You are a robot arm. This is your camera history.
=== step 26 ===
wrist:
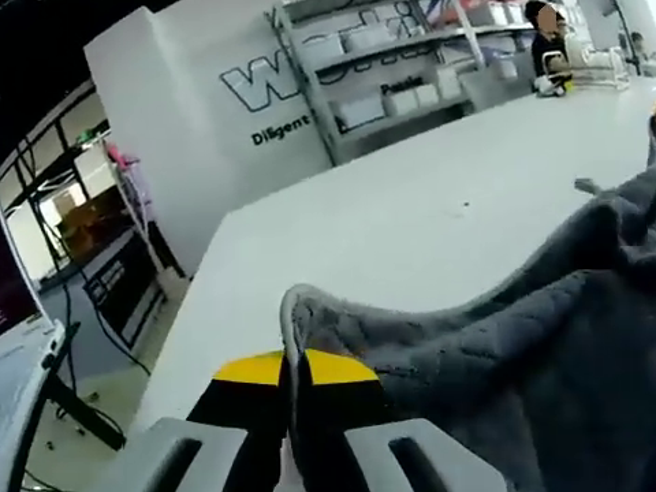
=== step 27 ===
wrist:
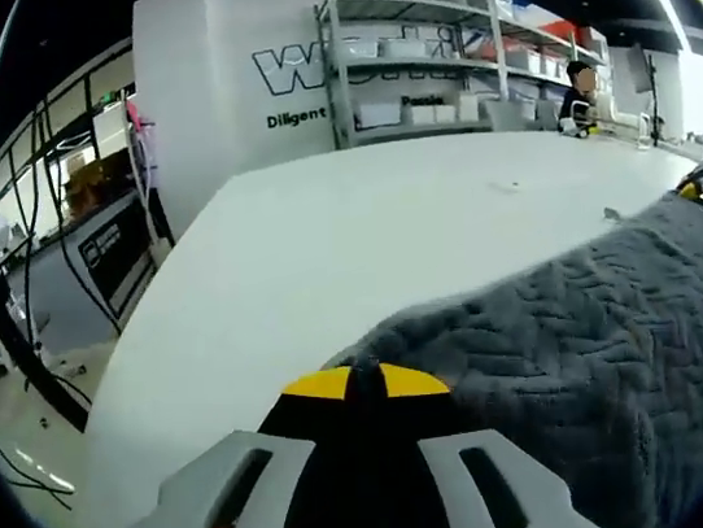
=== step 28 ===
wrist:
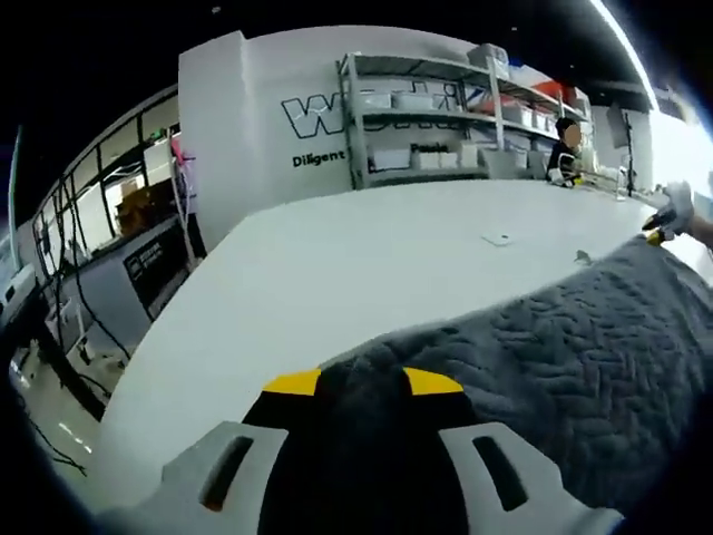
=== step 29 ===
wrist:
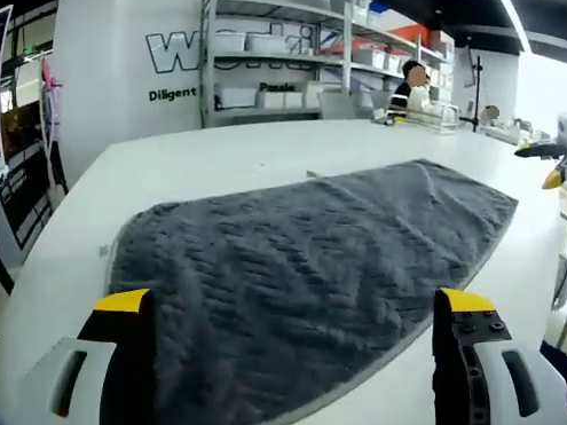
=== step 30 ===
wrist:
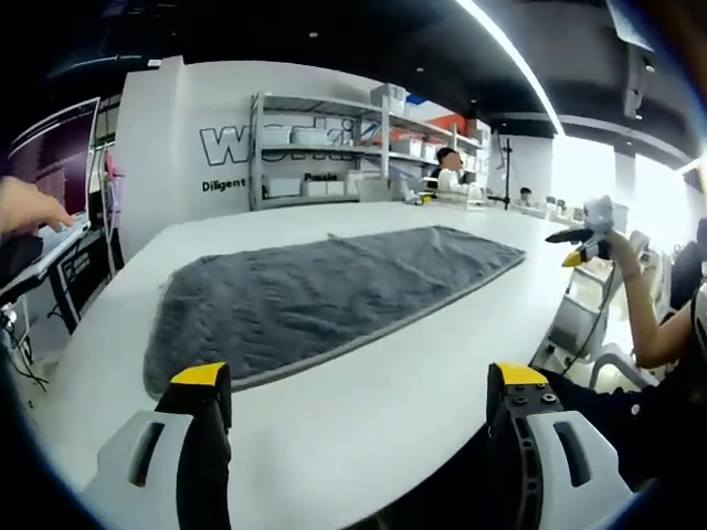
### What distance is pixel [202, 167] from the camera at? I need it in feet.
6.7

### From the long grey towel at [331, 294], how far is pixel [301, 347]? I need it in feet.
0.3

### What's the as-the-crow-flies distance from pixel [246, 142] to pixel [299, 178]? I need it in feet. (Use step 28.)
2.2

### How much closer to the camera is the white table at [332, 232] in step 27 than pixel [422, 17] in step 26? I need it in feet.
6.2

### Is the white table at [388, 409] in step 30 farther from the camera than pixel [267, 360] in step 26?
yes

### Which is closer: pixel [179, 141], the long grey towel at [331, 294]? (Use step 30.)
long grey towel at [331, 294]

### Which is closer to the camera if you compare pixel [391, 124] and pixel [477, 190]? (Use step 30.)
pixel [477, 190]

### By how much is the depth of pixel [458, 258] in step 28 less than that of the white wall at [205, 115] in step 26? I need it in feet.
6.1

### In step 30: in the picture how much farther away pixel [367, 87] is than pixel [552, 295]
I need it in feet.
8.5

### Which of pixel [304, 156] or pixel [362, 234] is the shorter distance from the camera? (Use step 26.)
pixel [362, 234]

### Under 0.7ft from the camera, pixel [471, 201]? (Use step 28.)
no

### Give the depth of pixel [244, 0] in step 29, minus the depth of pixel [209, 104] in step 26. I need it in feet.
-1.9

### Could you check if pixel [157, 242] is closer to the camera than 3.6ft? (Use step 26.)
no

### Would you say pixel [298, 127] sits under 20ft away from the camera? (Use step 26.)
yes

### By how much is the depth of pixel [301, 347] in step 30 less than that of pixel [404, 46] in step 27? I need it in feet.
5.1

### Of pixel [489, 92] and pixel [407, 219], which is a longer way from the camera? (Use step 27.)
pixel [489, 92]

